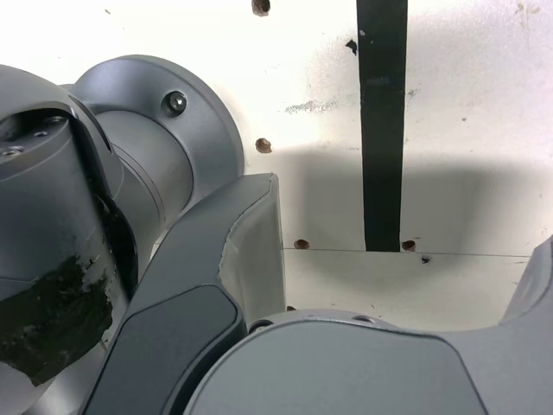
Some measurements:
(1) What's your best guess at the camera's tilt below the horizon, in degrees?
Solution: 54
